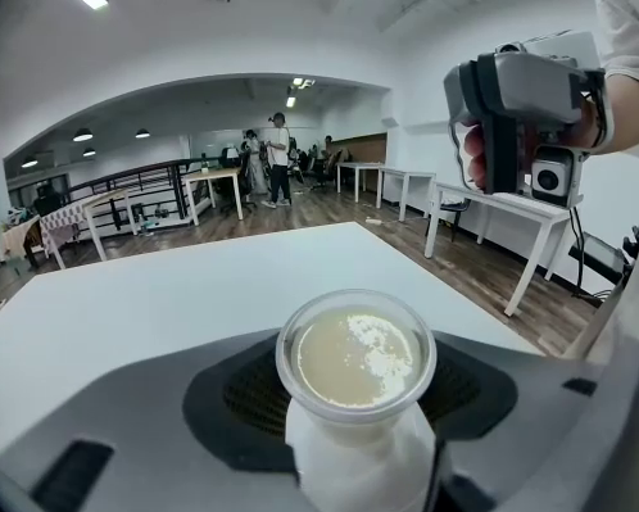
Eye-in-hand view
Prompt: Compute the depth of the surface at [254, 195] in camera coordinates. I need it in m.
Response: 4.09

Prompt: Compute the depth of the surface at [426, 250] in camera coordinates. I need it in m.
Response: 1.68

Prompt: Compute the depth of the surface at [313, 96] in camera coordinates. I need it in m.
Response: 4.81

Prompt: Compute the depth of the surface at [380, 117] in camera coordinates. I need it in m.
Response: 2.79

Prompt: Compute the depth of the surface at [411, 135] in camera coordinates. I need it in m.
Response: 2.49

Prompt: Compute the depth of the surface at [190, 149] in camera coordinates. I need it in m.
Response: 4.39

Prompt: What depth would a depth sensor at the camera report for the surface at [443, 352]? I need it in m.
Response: 0.06

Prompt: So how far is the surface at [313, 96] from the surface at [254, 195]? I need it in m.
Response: 3.72

